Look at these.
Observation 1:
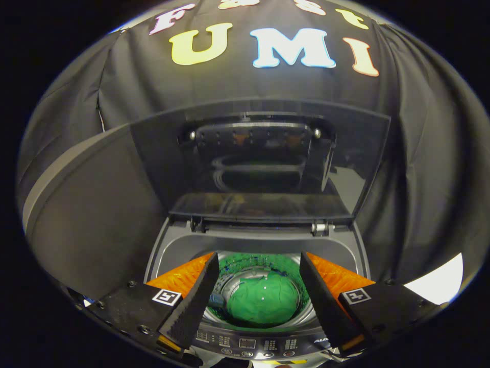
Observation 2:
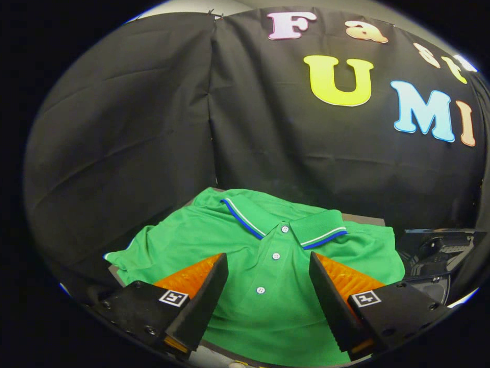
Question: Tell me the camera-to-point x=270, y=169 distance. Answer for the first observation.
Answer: 21.8 cm.

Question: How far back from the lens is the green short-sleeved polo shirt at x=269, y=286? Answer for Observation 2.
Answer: 15.0 cm.

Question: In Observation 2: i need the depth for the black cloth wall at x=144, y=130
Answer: 58.5 cm.

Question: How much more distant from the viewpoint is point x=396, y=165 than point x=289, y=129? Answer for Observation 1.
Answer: 40.8 cm.

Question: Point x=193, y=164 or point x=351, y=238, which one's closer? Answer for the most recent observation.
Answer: Point x=351, y=238.

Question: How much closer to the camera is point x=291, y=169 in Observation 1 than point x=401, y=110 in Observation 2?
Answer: 22.3 cm.

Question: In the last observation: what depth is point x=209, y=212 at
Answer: 27.7 cm.

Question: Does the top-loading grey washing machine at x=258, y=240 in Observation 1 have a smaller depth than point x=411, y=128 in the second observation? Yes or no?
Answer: Yes.

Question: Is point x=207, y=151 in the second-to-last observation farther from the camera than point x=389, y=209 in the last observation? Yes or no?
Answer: No.

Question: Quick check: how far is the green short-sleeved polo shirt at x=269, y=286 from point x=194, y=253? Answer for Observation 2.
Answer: 10.7 cm.

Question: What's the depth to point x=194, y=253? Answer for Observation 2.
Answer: 20.2 cm.

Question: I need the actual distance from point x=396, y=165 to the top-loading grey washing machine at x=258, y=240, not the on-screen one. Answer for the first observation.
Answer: 82.9 cm.

